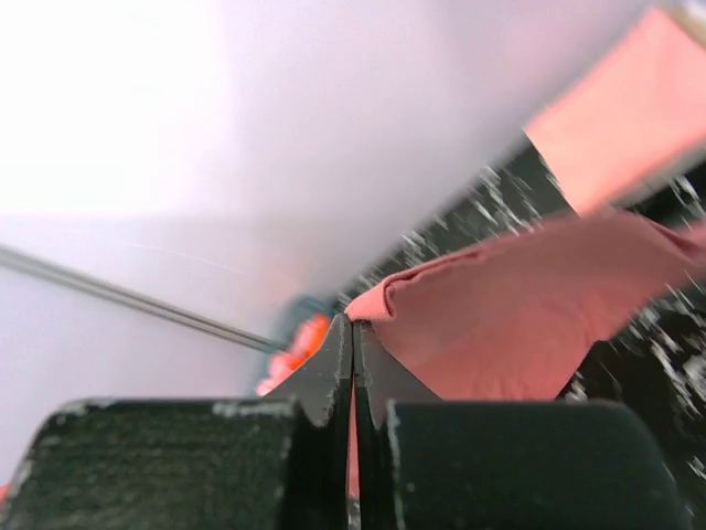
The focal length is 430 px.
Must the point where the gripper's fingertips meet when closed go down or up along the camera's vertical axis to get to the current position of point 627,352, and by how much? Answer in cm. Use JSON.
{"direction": "down", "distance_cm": 8.4}

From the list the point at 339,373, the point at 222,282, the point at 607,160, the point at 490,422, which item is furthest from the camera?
the point at 222,282

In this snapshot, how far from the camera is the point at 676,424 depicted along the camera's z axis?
465 mm

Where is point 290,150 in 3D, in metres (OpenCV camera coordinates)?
(-0.120, -0.214, 0.779)

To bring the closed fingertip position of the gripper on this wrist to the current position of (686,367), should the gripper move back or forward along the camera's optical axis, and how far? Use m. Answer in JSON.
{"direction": "forward", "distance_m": 0.329}

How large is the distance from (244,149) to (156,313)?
1.745ft

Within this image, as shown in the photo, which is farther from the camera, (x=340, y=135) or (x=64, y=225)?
(x=64, y=225)

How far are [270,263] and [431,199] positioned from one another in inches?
15.50

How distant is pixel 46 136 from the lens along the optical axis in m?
0.712

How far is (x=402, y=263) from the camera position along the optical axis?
3.194ft

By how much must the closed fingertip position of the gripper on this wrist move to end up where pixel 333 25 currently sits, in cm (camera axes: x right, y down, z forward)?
(-3.3, -37.4, 47.6)

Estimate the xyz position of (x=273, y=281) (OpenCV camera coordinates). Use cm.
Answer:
(-20.5, 2.7, 105.1)

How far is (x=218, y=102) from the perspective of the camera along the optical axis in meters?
0.697

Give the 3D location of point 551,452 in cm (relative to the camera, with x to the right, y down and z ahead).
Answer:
(1.4, 1.4, 3.2)

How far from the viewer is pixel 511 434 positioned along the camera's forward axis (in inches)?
1.29

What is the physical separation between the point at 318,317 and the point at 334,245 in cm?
22.0

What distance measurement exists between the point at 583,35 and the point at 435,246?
1.442ft

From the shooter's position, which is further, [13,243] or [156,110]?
[13,243]

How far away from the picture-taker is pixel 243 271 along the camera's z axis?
101.6 cm

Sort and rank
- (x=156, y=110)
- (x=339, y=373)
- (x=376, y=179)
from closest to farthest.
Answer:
(x=339, y=373)
(x=156, y=110)
(x=376, y=179)

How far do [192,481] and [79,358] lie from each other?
41.94 inches

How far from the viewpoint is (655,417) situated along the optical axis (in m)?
0.482

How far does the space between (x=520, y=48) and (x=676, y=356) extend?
1.630 ft

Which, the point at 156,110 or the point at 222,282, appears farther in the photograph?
the point at 222,282

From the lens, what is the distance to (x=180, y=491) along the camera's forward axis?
0.100 feet

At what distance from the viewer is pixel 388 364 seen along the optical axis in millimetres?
100

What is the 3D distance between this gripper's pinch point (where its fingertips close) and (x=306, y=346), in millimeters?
977
